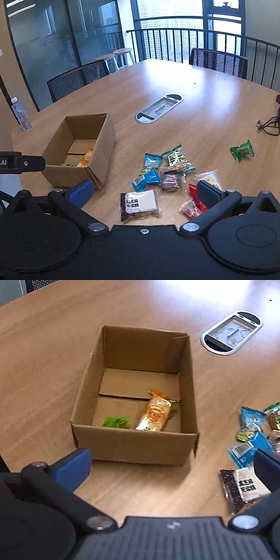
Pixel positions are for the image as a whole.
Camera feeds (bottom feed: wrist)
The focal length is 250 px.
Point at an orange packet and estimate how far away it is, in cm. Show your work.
Pixel: (154, 415)
Endpoints: (146, 409), (168, 418)
Span in pixels = √((168 - 146)² + (418 - 409)²) = 24 px
True span ≈ 3.5 cm
Distance = focal length · true span / span in pixels = 250 · 3.5 / 24 = 36.5 cm
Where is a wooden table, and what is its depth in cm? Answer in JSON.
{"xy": [242, 280], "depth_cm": 86.1}
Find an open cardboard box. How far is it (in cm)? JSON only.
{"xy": [135, 444], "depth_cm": 29.6}
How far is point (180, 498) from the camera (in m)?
0.326
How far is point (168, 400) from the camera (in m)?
0.398
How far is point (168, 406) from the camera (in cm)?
38.3
